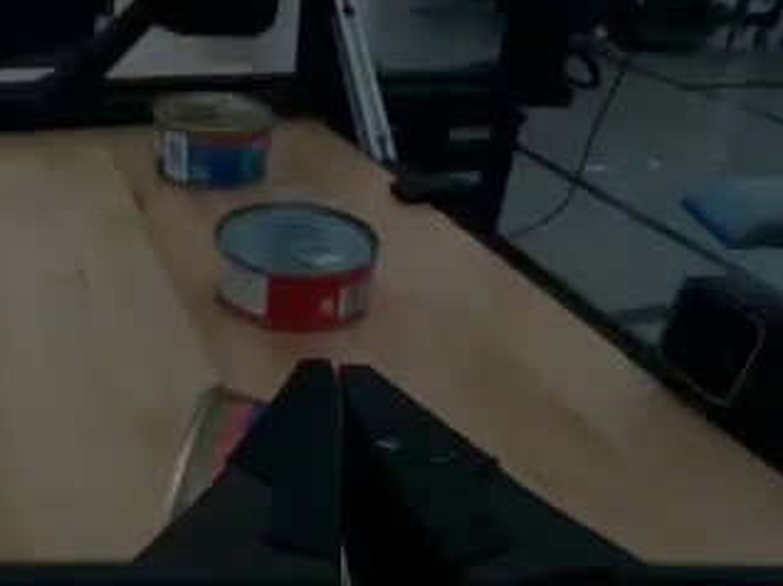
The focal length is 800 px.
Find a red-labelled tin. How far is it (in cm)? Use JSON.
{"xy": [297, 248], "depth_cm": 40.1}
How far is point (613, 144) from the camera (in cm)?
320.4
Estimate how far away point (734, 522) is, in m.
0.297
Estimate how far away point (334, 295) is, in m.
0.385
